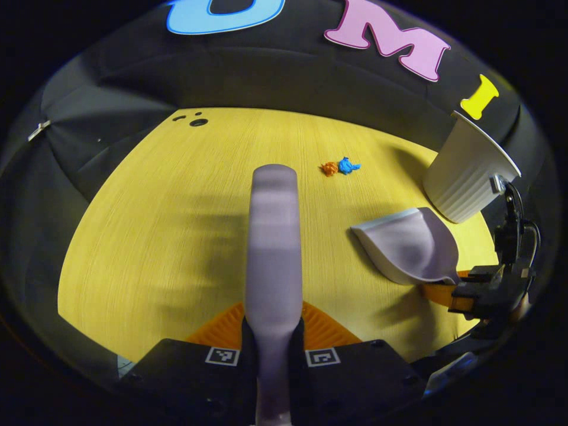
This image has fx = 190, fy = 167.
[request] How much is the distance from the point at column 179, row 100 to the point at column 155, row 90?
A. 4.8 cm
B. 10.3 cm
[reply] B
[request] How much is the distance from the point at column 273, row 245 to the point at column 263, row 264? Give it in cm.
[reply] 1.4 cm
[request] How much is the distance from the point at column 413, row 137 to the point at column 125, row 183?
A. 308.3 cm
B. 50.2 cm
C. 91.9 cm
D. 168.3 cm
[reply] C
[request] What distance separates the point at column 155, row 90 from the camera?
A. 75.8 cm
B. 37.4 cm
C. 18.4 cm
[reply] B
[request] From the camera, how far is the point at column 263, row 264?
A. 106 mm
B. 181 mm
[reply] A
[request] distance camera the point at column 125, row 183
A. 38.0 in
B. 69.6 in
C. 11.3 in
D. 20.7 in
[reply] C
